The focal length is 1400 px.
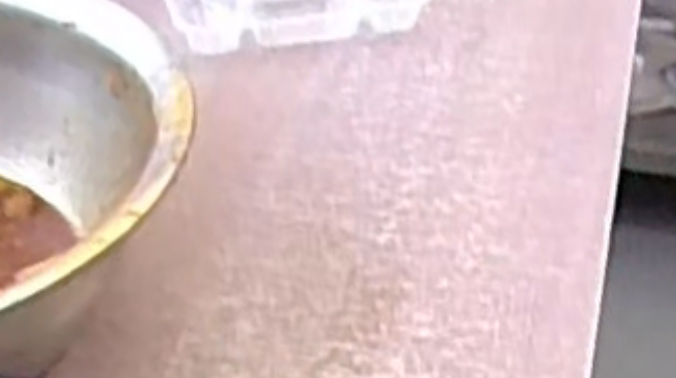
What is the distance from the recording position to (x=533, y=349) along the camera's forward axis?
2.680ft

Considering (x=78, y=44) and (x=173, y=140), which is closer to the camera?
(x=173, y=140)

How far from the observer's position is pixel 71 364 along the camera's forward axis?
0.803m

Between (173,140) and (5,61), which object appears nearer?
(173,140)

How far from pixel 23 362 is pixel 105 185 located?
0.135m

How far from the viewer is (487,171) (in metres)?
0.970

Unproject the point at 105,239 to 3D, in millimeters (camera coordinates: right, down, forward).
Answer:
(-117, 26, 703)

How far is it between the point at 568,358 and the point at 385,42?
39.4 cm

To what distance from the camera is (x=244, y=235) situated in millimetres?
912

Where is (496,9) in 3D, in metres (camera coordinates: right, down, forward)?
(0.134, -0.153, 1.187)

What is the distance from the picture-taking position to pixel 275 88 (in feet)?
3.487

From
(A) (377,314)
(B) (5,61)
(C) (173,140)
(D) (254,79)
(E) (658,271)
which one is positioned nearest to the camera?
(C) (173,140)

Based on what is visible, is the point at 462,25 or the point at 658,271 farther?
the point at 658,271

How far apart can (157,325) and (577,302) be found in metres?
0.256

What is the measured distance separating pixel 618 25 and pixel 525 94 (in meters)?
0.153

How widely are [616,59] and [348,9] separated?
0.223 meters

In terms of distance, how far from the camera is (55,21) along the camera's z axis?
912 millimetres

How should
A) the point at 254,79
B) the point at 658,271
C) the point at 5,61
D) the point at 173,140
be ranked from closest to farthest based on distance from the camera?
the point at 173,140 < the point at 5,61 < the point at 254,79 < the point at 658,271

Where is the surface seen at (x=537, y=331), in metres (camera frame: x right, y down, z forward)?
(0.119, 0.085, 0.830)

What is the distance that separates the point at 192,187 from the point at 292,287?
0.379ft

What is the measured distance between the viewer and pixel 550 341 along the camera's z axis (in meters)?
0.822

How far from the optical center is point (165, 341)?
836 millimetres

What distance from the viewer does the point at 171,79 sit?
83.4 cm
